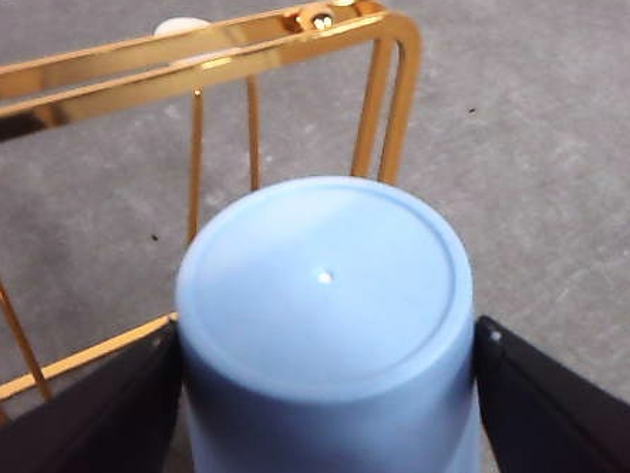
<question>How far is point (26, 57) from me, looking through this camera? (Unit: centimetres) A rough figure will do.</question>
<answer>45 cm.</answer>
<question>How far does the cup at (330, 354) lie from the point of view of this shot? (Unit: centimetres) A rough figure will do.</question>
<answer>10 cm.</answer>
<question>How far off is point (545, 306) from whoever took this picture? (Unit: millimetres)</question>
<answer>319 mm.</answer>
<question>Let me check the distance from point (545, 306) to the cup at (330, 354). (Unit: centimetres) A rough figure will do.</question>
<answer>24 cm.</answer>
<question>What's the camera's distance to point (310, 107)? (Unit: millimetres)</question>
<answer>428 mm.</answer>
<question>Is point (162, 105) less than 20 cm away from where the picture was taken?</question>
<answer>No.</answer>
